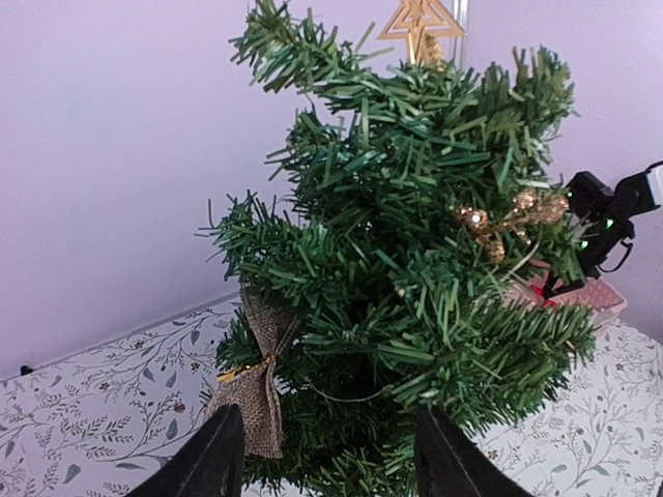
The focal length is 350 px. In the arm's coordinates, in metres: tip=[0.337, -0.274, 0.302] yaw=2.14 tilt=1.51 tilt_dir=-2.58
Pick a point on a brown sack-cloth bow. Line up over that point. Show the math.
Brown sack-cloth bow: at (250, 388)
Going straight down, the gripper lands: below the image
Offset right in the image ~ -0.036 m
Offset up in the image ~ 0.046 m
Image right, in the arm's axes = (cos(yaw), sin(yaw)) = (cos(2.14), sin(2.14)) = (-0.539, 0.842)
Image up, in the arm's axes = (-sin(yaw), cos(yaw)) = (-0.842, -0.539)
Move = offset right * image right + offset up * image up = -0.036 * (-0.539, 0.842) + 0.046 * (-0.842, -0.539) = (-0.019, -0.055) m
Goal = tip + move = (0.337, -0.274) + (-0.019, -0.055) = (0.318, -0.329) m
Distance to move = sqrt((-0.019)**2 + (-0.055)**2) = 0.058 m
Already lined up (within 0.02 m)? 0.058 >= 0.02, so no
